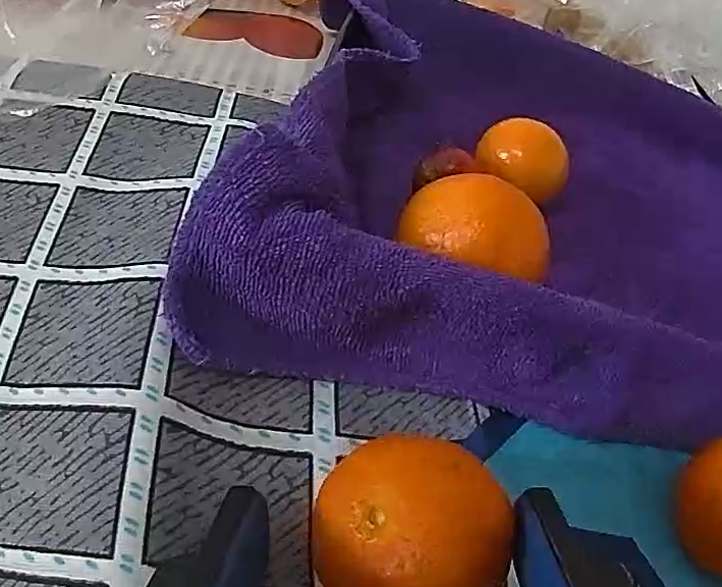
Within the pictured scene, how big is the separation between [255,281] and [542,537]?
0.263ft

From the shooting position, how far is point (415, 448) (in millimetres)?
113

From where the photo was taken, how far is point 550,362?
5.85 inches

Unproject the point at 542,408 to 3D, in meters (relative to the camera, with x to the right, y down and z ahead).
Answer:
(0.047, 0.030, 0.157)

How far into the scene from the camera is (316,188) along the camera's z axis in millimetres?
143

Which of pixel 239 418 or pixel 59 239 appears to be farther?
pixel 59 239

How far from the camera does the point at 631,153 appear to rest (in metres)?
0.292

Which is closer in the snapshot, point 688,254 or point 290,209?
point 290,209

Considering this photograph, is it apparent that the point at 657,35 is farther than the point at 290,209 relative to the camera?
Yes

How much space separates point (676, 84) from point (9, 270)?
1.158 ft

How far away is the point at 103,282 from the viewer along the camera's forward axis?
15.4 cm

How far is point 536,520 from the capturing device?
101 millimetres

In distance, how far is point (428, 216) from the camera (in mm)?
154

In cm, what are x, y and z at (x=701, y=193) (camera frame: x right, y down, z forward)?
(17.3, -5.4, 28.5)

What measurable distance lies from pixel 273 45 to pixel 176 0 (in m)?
0.086

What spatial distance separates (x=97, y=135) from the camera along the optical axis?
0.194 m
